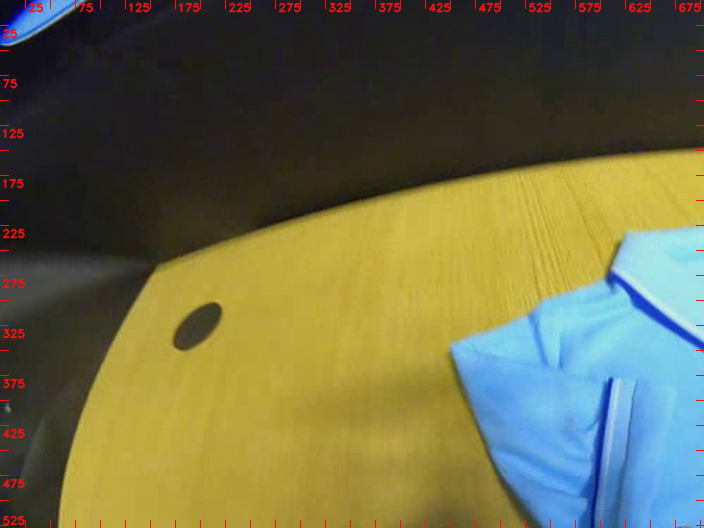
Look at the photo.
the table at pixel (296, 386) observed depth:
10.9 in.
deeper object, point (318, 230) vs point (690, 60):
Point (318, 230).
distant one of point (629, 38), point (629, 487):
Point (629, 38).
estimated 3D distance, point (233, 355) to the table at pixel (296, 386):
3.1 in.
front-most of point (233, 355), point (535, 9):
Point (535, 9).
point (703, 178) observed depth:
11.3 in.
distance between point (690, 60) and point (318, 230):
13.7 in.
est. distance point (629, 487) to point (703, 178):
12.0 in.
